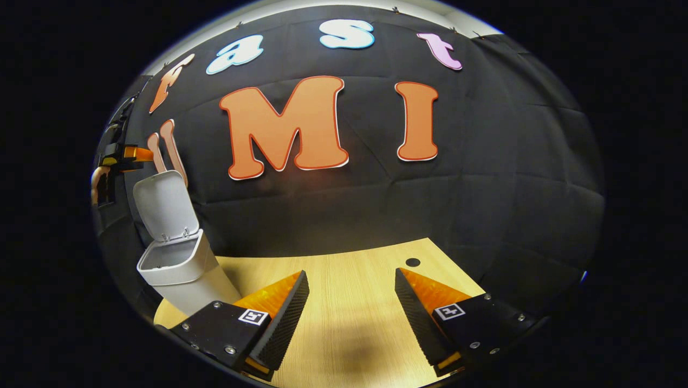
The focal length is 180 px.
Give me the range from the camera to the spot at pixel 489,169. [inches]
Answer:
Around 21.6 inches.
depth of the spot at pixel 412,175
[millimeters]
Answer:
It's about 551 millimeters away.
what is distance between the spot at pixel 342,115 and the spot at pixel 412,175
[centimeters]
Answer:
31.5 centimeters or so.
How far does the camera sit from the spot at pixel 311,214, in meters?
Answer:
About 0.554 meters from the camera.
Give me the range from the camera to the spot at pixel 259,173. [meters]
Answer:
Its depth is about 0.462 meters.
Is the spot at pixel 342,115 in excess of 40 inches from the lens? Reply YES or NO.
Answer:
NO
